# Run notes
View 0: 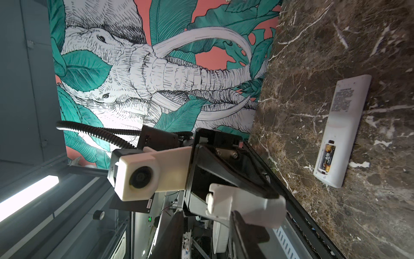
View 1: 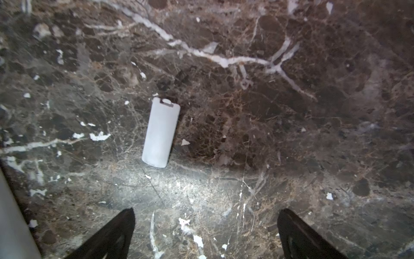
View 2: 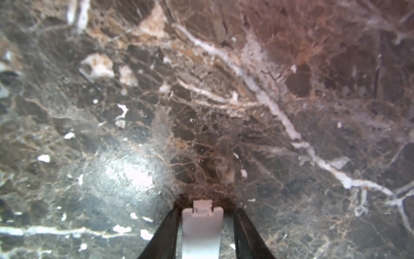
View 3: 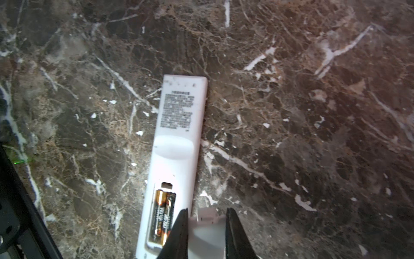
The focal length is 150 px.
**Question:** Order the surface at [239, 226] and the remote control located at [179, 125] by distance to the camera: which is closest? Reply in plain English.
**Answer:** The surface at [239, 226] and the remote control located at [179, 125] differ in depth, and the closer of them is the surface at [239, 226].

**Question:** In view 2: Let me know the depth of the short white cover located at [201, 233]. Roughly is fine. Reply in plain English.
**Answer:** The z-distance from the camera to the short white cover located at [201, 233] is 90 mm.

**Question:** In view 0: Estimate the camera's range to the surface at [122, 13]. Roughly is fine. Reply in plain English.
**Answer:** From where the picture was taken, the surface at [122, 13] is about 601 mm away.

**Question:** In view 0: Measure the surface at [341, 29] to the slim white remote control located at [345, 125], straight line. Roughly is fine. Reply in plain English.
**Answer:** The estimated distance from the slim white remote control located at [345, 125] to the surface at [341, 29] is 203 mm.

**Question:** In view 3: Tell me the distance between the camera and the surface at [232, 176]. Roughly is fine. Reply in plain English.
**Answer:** The z-distance from the camera to the surface at [232, 176] is 154 mm.

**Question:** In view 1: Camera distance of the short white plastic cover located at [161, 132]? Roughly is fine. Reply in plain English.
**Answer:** The camera sees the short white plastic cover located at [161, 132] at a depth of 131 mm.

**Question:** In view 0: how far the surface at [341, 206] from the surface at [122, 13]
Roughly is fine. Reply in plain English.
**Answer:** The actual distance between the surface at [341, 206] and the surface at [122, 13] is close to 897 mm.

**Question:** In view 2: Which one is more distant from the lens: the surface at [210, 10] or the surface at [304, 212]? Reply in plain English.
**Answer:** Of the surface at [210, 10] and the surface at [304, 212], the more distant from the viewpoint is the surface at [304, 212].

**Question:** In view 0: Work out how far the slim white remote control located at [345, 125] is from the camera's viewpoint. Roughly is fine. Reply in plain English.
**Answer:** Judging by eye, the slim white remote control located at [345, 125] is 249 mm from the camera.

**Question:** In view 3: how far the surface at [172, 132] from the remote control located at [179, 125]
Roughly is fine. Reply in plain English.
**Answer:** Measured point to point, the surface at [172, 132] and the remote control located at [179, 125] are 9 mm apart.

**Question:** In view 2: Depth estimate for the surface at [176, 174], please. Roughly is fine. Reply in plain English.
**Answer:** The z-distance from the camera to the surface at [176, 174] is 91 mm.

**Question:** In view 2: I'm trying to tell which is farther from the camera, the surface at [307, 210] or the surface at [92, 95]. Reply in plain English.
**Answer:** Between the surface at [92, 95] and the surface at [307, 210], the one that lies farther from the camera is the surface at [307, 210].

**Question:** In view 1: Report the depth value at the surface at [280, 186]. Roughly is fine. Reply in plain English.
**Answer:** Along the camera's viewing axis, the surface at [280, 186] is 142 mm out.

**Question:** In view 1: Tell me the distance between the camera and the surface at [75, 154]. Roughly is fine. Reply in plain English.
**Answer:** Relative to the camera, the surface at [75, 154] sits at a depth of 148 mm.

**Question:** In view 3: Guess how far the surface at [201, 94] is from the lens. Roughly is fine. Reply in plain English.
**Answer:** Relative to the camera, the surface at [201, 94] sits at a depth of 150 mm.

